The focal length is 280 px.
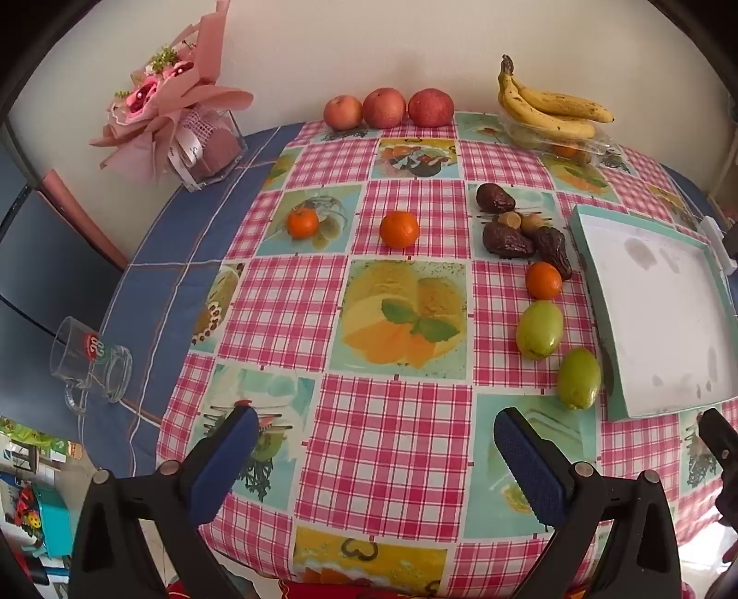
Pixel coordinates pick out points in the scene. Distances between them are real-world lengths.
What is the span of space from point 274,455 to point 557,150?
21.13 inches

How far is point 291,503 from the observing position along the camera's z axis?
0.600 ft

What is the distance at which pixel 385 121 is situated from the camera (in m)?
0.38

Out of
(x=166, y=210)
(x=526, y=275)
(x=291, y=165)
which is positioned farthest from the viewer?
(x=166, y=210)

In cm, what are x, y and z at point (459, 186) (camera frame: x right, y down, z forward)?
(10.4, -16.8, 30.6)

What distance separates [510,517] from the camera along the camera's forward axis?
6.24 inches

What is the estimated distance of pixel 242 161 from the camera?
440 mm

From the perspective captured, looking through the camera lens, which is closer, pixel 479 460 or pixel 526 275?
pixel 479 460

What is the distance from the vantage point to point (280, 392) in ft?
0.77

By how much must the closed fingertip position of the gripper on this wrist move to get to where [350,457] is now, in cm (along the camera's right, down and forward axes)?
(-1.8, 6.6, 6.8)

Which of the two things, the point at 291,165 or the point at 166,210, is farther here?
the point at 166,210

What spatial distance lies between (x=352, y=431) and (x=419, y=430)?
0.168 feet

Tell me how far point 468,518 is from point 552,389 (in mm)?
123

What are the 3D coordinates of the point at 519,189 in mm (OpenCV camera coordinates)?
(181, -169, 291)

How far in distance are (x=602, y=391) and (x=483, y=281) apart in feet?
0.51

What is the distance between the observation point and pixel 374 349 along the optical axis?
0.783 feet

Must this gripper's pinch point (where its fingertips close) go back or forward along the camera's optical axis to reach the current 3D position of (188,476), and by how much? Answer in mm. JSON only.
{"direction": "back", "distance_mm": 71}

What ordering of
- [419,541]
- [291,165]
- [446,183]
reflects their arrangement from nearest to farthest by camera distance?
[419,541], [446,183], [291,165]

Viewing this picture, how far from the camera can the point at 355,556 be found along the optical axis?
0.16 meters

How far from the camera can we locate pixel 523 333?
19.5cm

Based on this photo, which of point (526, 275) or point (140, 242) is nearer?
point (526, 275)

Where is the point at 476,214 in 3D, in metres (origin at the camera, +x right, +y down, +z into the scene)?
(0.116, -0.125, 0.288)

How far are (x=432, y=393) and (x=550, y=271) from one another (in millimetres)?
149

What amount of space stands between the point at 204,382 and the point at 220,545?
0.542 ft

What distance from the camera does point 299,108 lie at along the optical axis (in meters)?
0.45

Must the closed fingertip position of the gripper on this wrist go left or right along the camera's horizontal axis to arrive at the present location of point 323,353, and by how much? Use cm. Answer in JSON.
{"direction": "left", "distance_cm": 4.4}

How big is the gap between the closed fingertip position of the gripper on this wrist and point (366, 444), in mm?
92
